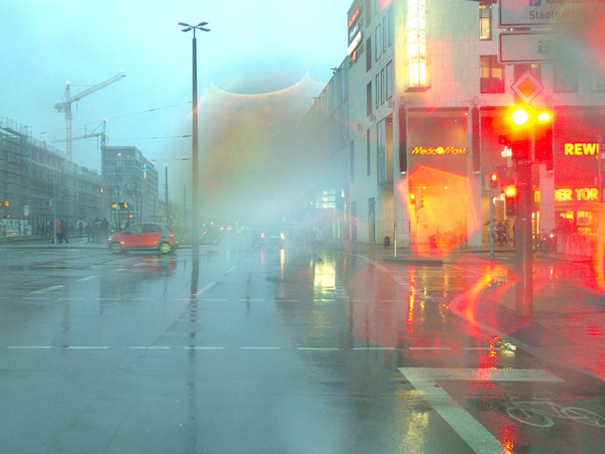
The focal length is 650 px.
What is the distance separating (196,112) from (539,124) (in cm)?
2415

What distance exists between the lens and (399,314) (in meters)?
45.6

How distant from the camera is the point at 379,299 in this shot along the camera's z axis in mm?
51394

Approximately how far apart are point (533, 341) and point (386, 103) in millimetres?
41048

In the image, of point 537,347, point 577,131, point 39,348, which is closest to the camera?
point 39,348

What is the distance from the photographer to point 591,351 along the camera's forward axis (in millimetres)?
7920

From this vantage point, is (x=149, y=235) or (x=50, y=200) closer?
(x=149, y=235)

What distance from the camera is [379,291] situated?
51.4 m

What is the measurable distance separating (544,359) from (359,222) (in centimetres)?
4939

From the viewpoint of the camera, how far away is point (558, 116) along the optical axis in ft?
162

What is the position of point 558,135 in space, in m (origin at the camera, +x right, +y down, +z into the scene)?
(19.19, -6.59, 49.60)

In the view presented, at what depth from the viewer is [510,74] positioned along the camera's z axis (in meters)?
10.8

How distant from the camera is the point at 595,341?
8.54 metres

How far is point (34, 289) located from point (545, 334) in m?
10.1

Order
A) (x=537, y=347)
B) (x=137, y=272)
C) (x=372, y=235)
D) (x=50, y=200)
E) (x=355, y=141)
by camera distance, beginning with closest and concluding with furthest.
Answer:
(x=537, y=347)
(x=137, y=272)
(x=50, y=200)
(x=372, y=235)
(x=355, y=141)

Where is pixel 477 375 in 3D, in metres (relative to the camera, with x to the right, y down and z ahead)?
(1.78, 1.44, 6.70)

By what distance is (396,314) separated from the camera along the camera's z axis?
45.5m

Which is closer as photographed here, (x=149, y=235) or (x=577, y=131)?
(x=149, y=235)

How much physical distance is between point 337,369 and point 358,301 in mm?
5814

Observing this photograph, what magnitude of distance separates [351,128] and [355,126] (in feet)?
5.36

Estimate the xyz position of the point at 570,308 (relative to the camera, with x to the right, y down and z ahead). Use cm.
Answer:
(463, 134, 1143)

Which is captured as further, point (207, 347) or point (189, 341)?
point (189, 341)

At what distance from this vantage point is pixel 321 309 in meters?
56.7
